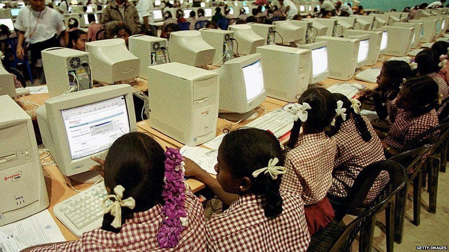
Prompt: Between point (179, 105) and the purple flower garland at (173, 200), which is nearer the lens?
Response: the purple flower garland at (173, 200)

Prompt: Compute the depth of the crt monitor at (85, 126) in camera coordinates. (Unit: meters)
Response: 1.68 metres

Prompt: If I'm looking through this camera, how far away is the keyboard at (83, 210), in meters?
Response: 1.56 metres

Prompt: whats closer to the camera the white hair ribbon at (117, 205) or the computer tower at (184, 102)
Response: the white hair ribbon

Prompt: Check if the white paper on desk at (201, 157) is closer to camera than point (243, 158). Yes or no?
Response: no

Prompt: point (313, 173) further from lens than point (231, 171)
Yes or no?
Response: yes

